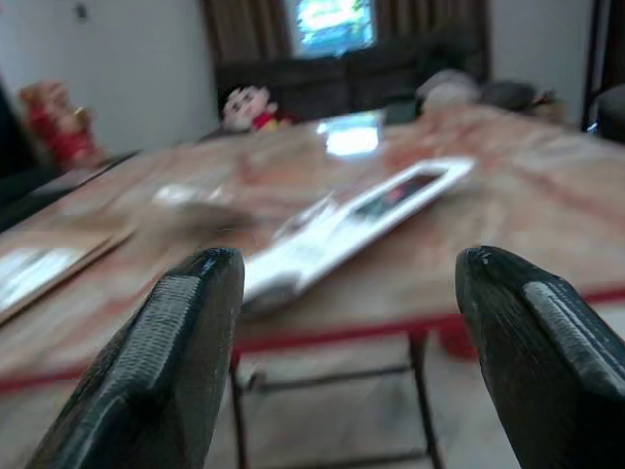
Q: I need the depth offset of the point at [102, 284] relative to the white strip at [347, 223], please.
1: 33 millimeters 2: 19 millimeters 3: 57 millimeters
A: 3
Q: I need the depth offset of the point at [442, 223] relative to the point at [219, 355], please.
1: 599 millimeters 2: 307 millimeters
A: 2
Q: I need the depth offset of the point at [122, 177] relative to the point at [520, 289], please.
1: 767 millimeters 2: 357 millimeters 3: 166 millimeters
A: 1
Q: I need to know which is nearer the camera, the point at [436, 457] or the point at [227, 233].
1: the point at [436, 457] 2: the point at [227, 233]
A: 2
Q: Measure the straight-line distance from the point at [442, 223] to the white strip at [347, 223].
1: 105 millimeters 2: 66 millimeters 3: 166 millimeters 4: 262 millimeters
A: 1
